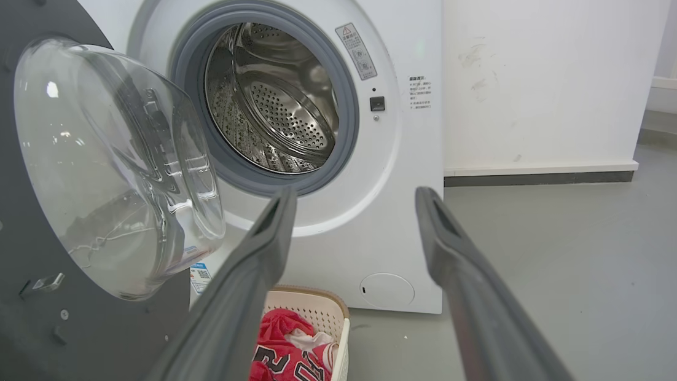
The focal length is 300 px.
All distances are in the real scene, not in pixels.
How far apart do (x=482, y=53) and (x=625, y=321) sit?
0.78 metres

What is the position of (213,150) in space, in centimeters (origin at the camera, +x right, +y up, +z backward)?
(-25.1, 8.2, -61.5)

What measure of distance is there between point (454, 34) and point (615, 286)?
790 millimetres

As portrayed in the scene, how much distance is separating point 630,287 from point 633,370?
0.716ft

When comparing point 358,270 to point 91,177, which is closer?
point 91,177

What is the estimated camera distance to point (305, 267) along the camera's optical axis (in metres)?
0.66

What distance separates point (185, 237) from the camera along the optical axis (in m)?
0.33

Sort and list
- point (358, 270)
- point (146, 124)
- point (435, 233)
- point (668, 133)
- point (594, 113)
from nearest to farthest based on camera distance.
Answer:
point (435, 233)
point (146, 124)
point (358, 270)
point (594, 113)
point (668, 133)

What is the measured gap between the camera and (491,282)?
0.07m

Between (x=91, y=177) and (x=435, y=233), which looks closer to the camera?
(x=435, y=233)

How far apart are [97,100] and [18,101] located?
6.6 centimetres

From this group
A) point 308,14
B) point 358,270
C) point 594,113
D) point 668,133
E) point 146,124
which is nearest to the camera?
point 146,124

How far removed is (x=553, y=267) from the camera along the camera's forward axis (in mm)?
737

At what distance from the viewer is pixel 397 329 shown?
0.67 m

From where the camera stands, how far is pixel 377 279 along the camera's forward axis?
0.63m

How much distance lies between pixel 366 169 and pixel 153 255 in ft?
1.10

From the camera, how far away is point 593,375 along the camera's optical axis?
20.27 inches

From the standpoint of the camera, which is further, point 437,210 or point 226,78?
point 226,78

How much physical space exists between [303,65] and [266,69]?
0.379ft

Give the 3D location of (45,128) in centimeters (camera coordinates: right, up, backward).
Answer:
(-23.1, 4.9, -23.7)

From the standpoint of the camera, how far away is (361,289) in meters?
0.66

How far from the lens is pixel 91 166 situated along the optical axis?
0.27 m

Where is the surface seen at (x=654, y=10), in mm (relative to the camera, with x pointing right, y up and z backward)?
(872, 496, -734)
